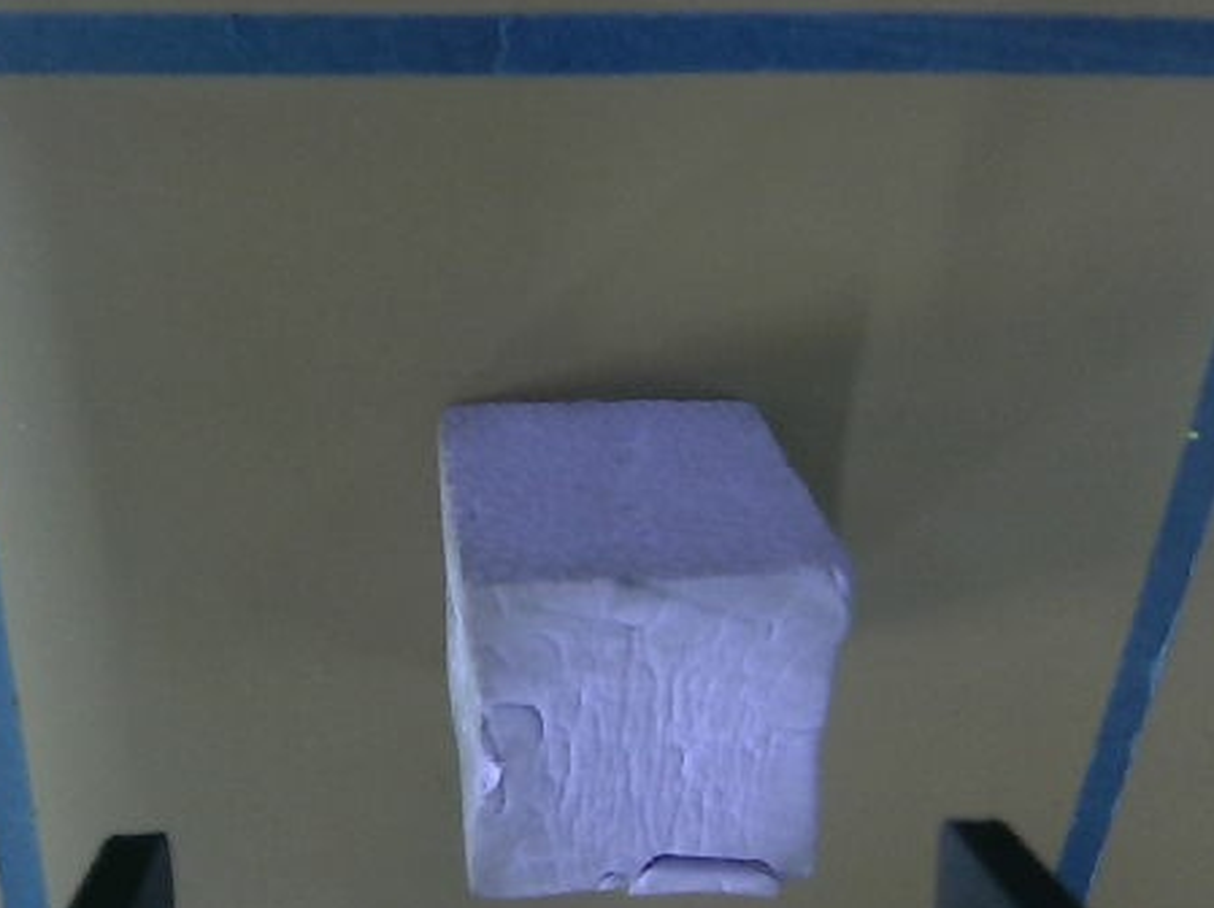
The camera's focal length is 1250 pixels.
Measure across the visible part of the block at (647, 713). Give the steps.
True size ≈ 8.4 cm
Edges: (644, 400), (650, 894)
Size in pixels = √((650 − 644)² + (894 − 400)²) = 494 px
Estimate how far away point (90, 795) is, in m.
0.26
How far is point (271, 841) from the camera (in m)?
0.27
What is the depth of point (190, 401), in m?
0.23
